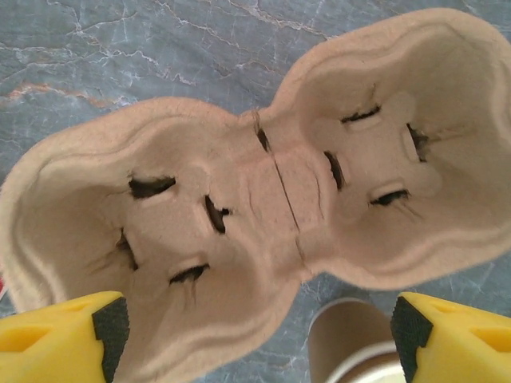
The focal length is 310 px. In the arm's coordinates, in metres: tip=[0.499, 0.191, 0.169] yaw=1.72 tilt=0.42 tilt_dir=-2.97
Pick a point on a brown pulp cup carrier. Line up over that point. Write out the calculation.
Brown pulp cup carrier: at (263, 199)
Going straight down, the gripper lands at: (260, 269)
Error right in the picture ≈ 0.001 m
Error up in the picture ≈ 0.030 m
Picture right, in the arm's axes = (cos(yaw), sin(yaw)) = (cos(1.72), sin(1.72)) = (-0.149, 0.989)
Picture up, in the arm's axes = (-sin(yaw), cos(yaw)) = (-0.989, -0.149)
Move = error right × picture right + error up × picture up = 0.001 × (-0.149, 0.989) + 0.030 × (-0.989, -0.149) = (-0.030, -0.003) m
Target = tip + move = (0.499, 0.191) + (-0.030, -0.003) = (0.469, 0.188) m
Distance to move = √((-0.030)² + (-0.003)²) = 0.030 m
Lined up already (within 0.02 m)? 0.030 ≥ 0.02, so no
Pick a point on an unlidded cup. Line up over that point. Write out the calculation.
Unlidded cup: at (351, 343)
Going straight down, the gripper lands at: (260, 269)
Error right in the picture ≈ 0.049 m
Error up in the picture ≈ -0.051 m
Picture right, in the arm's axes = (cos(yaw), sin(yaw)) = (cos(1.72), sin(1.72)) = (-0.149, 0.989)
Picture up, in the arm's axes = (-sin(yaw), cos(yaw)) = (-0.989, -0.149)
Move = error right × picture right + error up × picture up = 0.049 × (-0.149, 0.989) + (-0.051) × (-0.989, -0.149) = (0.043, 0.056) m
Target = tip + move = (0.499, 0.191) + (0.043, 0.056) = (0.542, 0.247) m
Distance to move = √(0.043² + 0.056²) = 0.071 m
Lined up already (within 0.02 m)? 0.071 ≥ 0.02, so no
